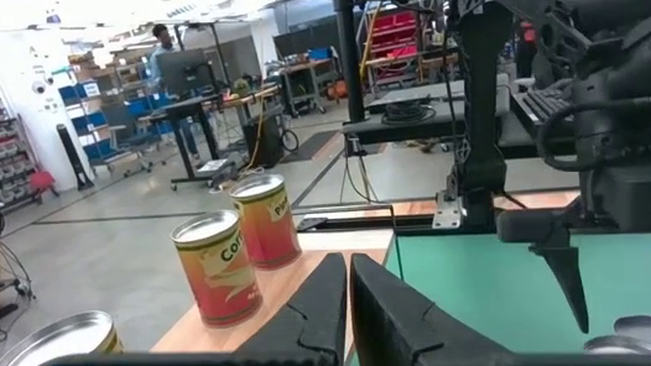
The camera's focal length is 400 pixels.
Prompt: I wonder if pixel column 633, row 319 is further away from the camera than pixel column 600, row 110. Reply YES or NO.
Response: YES.

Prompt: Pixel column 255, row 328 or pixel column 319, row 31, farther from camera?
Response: Pixel column 319, row 31.

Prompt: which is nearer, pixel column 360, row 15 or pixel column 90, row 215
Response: Pixel column 360, row 15.

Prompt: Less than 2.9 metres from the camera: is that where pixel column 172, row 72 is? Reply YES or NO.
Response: NO.

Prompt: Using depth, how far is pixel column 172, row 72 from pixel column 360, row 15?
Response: 3.40 metres.

